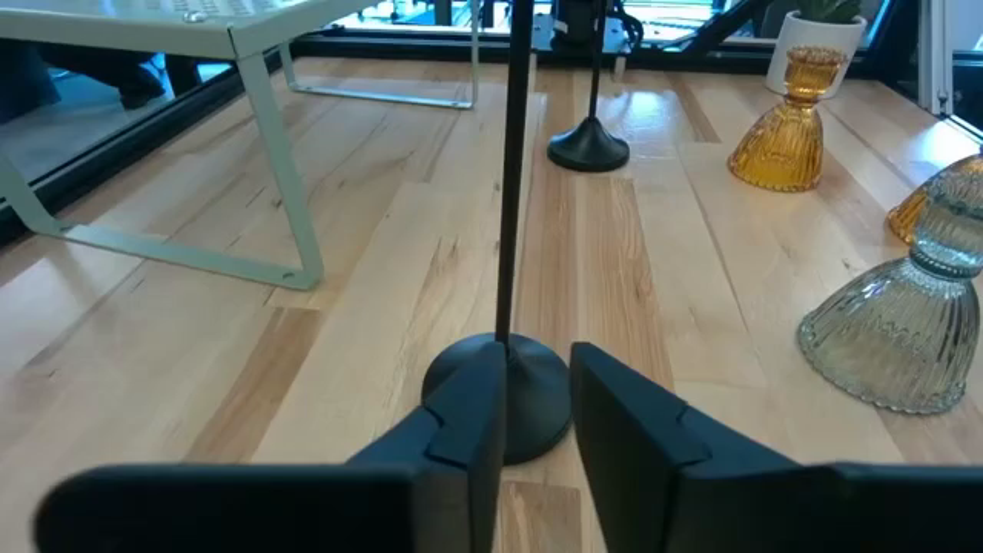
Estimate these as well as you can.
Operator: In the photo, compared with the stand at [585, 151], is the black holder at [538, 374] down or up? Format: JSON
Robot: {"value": "down"}
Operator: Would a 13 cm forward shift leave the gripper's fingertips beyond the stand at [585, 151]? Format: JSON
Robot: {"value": false}
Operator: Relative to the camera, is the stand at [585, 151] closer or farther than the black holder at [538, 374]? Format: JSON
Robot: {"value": "farther"}
